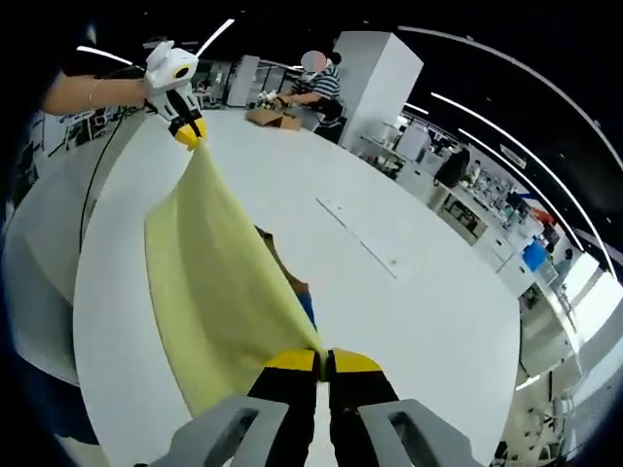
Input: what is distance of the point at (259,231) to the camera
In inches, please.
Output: 14.2
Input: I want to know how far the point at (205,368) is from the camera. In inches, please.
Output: 6.3
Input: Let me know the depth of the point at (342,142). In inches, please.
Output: 100.8
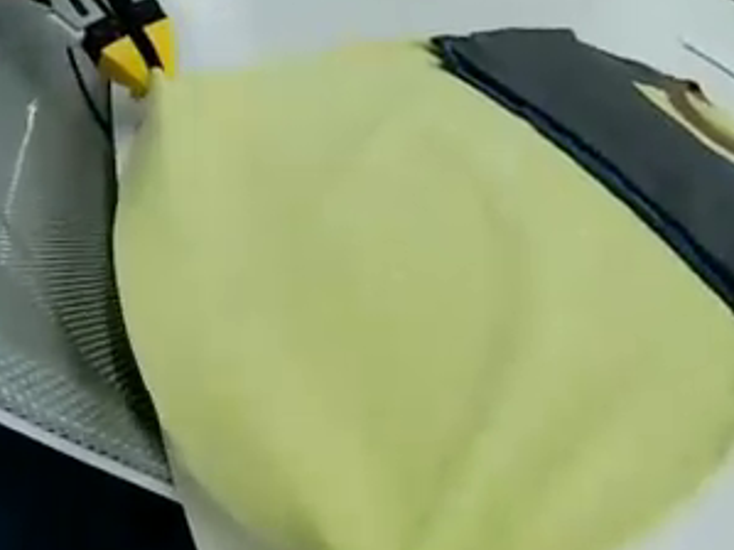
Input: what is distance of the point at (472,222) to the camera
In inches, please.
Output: 9.1
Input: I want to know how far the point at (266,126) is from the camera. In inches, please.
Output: 11.5
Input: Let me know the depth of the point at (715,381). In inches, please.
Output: 6.7
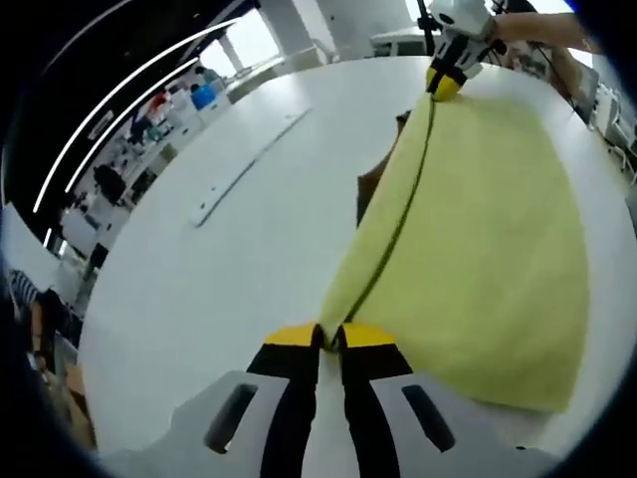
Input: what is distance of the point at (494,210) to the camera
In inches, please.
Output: 5.2
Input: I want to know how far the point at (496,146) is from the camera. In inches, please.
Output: 6.1
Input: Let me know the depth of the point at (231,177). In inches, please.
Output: 11.4
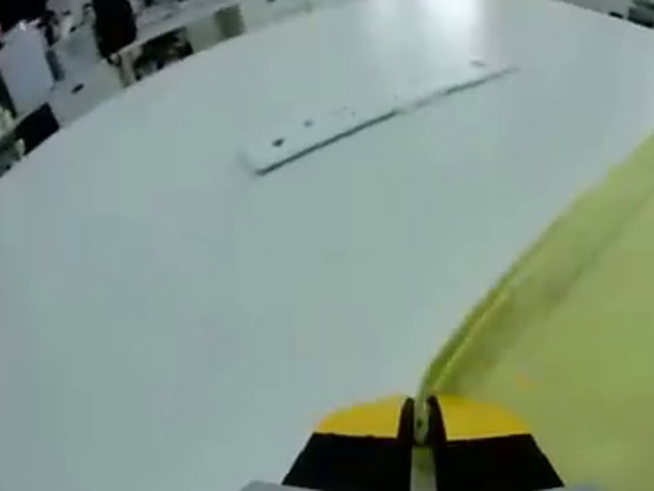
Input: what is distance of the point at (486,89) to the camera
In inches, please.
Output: 11.9
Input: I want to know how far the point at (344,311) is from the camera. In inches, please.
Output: 6.9
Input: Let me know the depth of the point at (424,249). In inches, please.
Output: 7.4
